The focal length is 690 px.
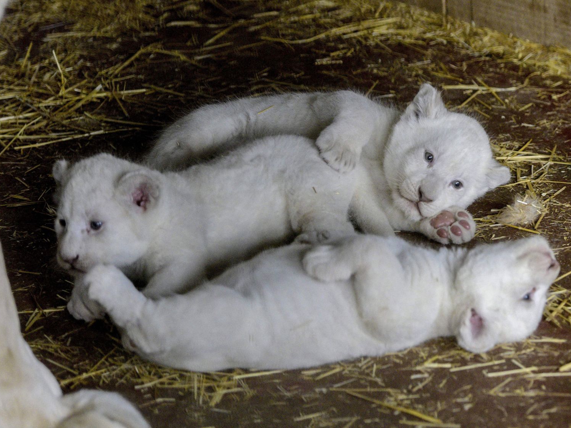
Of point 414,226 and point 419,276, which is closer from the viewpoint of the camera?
point 419,276

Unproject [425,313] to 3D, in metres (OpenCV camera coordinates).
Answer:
(0.74, 0.53, 3.67)

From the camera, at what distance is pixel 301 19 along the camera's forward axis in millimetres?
8704

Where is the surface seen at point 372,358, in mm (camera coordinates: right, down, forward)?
(484, 805, 3856)

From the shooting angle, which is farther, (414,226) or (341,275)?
(414,226)

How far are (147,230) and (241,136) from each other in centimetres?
178

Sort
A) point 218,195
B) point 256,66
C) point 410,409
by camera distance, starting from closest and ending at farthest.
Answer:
1. point 410,409
2. point 218,195
3. point 256,66

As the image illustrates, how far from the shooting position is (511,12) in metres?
8.07

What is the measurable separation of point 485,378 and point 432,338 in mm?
381

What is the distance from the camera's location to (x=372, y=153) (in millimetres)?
5363

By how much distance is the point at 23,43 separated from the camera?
8.11 m

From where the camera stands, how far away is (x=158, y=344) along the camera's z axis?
343 cm

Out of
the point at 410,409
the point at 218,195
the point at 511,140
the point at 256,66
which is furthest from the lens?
the point at 256,66

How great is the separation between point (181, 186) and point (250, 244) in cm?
59

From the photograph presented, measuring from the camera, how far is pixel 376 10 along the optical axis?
8.92 m

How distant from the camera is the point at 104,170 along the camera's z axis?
4097 millimetres

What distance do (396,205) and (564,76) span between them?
342cm

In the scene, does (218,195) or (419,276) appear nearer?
(419,276)

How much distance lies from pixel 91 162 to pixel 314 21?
17.2 feet

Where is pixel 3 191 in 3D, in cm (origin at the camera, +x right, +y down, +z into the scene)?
(-231, -18, 566)

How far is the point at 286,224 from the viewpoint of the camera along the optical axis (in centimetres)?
475

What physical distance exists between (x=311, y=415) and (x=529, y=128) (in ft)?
13.4

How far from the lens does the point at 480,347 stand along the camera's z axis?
3.72 meters
